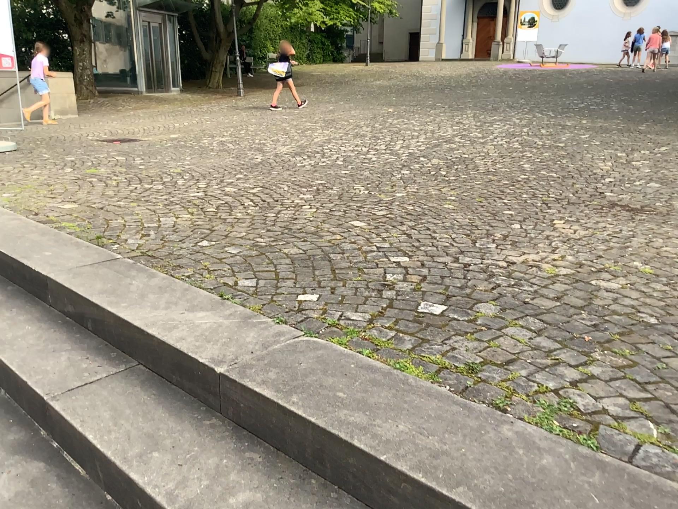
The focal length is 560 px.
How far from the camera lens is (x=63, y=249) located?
280 centimetres

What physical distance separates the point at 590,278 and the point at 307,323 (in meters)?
1.37

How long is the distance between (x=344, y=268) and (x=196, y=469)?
1372 millimetres

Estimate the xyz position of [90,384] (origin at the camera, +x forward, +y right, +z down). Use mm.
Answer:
(1848, -798, 425)

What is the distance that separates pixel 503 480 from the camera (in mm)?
1186

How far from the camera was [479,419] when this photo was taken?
4.60 feet

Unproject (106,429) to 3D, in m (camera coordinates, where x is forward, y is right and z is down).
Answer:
(1.60, -0.65, 0.50)

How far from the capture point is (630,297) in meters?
2.33

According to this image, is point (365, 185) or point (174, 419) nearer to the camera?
point (174, 419)

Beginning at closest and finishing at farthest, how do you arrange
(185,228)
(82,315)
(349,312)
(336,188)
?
(349,312), (82,315), (185,228), (336,188)

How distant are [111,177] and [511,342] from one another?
386cm

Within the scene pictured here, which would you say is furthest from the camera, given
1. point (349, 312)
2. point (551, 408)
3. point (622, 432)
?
point (349, 312)

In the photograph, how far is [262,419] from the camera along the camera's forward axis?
5.06 feet

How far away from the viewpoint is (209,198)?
4082mm

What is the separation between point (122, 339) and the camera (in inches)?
81.7

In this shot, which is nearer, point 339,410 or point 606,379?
point 339,410

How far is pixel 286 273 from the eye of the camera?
2562 millimetres

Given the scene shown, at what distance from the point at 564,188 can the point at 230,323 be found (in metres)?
3.59

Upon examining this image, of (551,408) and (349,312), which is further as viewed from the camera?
(349,312)

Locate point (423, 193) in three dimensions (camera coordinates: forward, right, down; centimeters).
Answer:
(429, 69, -47)

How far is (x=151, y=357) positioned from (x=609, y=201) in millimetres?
3708

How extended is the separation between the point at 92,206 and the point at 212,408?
258 centimetres

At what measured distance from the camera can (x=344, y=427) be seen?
1366 mm
